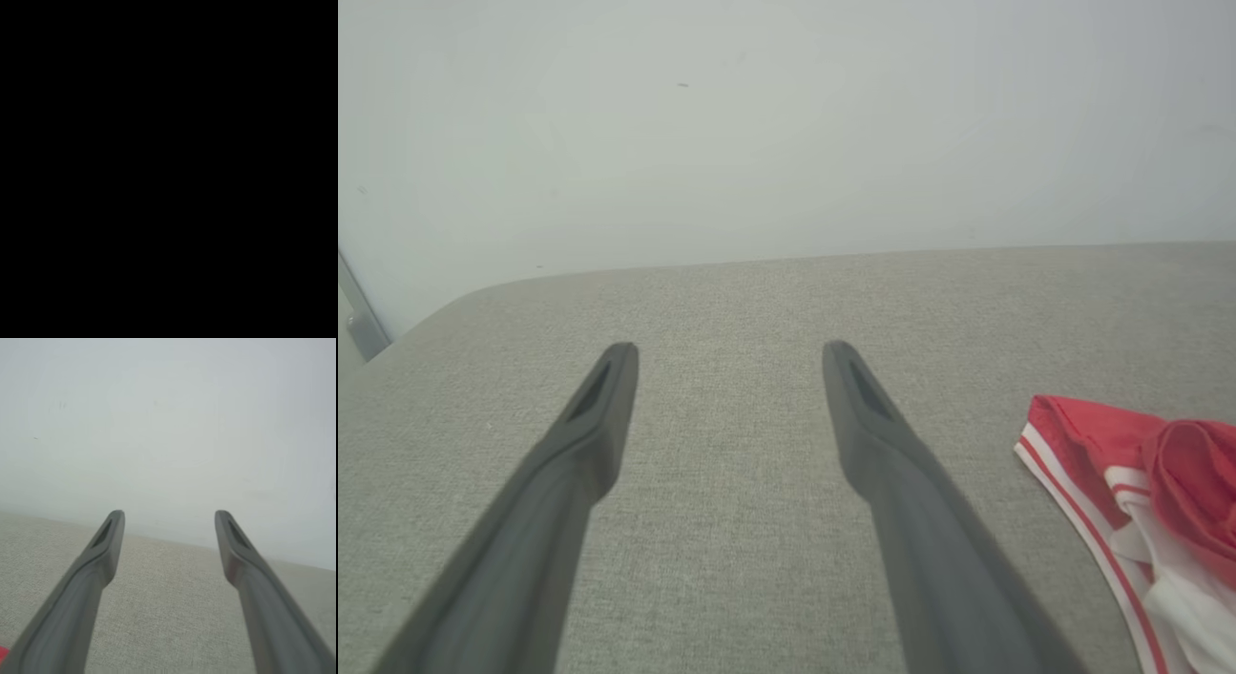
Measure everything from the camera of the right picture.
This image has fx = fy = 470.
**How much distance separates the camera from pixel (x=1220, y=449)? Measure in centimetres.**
17.0 cm

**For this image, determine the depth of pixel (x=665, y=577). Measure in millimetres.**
201 mm

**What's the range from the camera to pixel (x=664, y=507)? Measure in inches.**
9.0 in

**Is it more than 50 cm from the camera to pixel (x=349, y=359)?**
Yes

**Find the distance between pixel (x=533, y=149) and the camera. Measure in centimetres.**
60.9 cm

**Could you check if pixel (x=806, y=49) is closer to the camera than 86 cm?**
Yes

